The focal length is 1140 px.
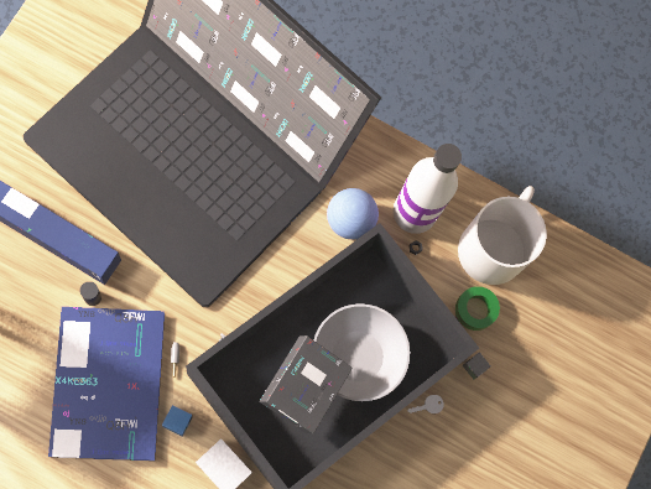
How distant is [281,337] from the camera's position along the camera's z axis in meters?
1.46

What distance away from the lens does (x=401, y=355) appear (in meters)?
1.45

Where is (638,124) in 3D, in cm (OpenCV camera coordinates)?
(66.7, -25.6, 243.2)

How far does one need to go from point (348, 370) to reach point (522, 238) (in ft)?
1.02

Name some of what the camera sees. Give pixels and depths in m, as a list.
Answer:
- box (306, 384): 1.372 m
- ball (352, 213): 1.447 m

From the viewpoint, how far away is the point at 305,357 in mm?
1375

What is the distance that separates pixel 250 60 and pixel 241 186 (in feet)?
0.54

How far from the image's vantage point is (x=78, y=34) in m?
1.54

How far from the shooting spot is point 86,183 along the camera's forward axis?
1.48m

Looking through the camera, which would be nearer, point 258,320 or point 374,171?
point 258,320

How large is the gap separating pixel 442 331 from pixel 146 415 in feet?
1.27

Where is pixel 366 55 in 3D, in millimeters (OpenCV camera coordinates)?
(87, -399, 2414)

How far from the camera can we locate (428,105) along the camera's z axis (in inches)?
94.42

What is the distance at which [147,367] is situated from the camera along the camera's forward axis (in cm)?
142.8

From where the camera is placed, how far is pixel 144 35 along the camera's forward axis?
5.048 feet

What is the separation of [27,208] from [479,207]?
1.922 feet
